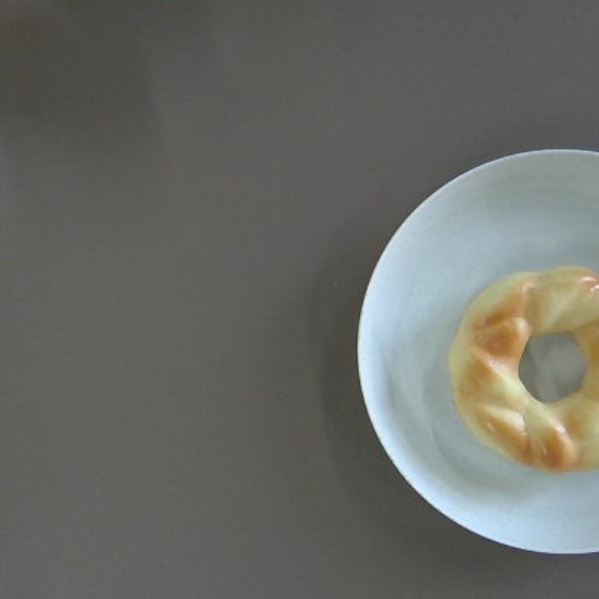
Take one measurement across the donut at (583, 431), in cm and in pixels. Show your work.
True span ~ 9.9 cm
Opposite edges: (553, 268), (560, 470)
Span in pixels = sqrt((560 - 553)**2 + (470 - 268)**2) = 202 px
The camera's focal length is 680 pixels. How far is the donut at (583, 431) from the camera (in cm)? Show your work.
Depth = focal length * true span / span in pixels = 680 * 9.9 / 202 = 33.3 cm
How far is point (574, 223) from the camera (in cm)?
36.0
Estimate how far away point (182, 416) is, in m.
0.375
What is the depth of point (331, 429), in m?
0.369
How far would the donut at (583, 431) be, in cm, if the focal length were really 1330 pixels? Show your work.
Depth = focal length * true span / span in pixels = 1330 * 9.9 / 202 = 65.2 cm
